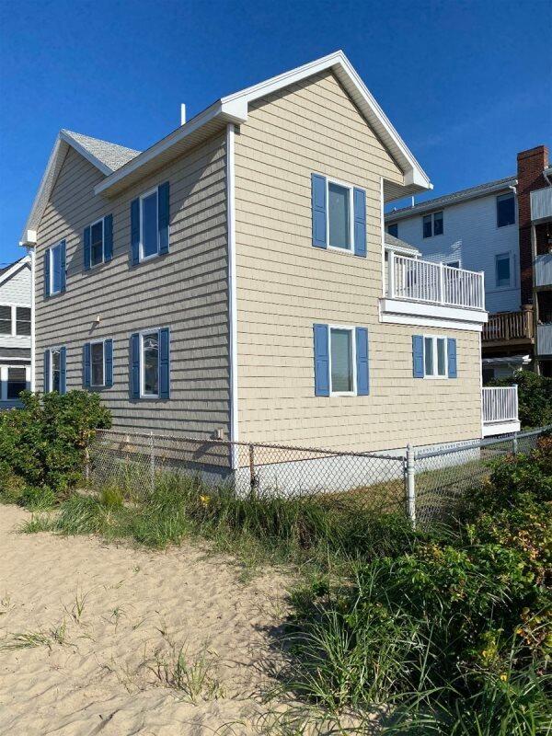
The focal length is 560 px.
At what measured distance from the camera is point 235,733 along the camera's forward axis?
3.21 meters

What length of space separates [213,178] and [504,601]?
9.31 meters

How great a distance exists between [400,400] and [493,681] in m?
10.8

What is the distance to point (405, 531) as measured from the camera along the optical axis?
229 inches

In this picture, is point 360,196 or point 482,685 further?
point 360,196

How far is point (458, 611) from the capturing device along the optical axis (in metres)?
3.55

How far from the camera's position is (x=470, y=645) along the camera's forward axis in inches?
132

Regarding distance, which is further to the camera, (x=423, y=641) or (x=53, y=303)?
(x=53, y=303)

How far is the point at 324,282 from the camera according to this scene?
12055mm

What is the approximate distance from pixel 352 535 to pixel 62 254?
13.7m

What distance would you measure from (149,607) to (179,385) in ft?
22.4

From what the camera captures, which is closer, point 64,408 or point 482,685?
point 482,685

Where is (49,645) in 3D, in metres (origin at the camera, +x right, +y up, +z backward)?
(-1.80, -2.20, -4.46)

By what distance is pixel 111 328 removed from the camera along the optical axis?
14125mm

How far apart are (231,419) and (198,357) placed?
1636 mm

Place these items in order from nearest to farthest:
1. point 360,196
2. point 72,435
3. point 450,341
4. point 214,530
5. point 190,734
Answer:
point 190,734 < point 214,530 < point 72,435 < point 360,196 < point 450,341

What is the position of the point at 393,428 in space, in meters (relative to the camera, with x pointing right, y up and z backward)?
(2.78, -1.43, -13.33)

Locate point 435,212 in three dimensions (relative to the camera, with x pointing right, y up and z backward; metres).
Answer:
(8.29, 8.05, -29.25)

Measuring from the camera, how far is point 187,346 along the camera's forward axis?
11547 mm

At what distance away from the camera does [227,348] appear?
10422mm

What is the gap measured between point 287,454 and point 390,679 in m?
7.72

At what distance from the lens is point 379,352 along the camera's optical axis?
13156mm

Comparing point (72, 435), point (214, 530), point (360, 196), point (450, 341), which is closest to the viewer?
point (214, 530)
